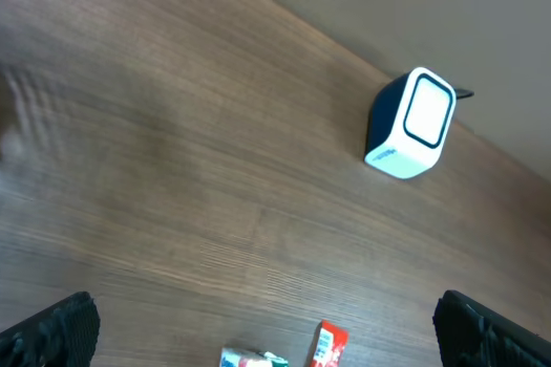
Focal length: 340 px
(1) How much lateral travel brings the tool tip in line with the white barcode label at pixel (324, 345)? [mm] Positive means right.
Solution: 61
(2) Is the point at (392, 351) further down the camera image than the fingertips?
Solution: yes
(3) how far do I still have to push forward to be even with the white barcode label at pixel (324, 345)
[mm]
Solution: 185
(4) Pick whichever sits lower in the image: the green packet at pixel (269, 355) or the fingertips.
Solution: the green packet at pixel (269, 355)
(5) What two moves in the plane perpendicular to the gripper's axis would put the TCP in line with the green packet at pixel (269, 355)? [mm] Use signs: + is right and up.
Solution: 1, -203
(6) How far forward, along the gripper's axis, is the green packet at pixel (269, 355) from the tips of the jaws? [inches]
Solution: 6
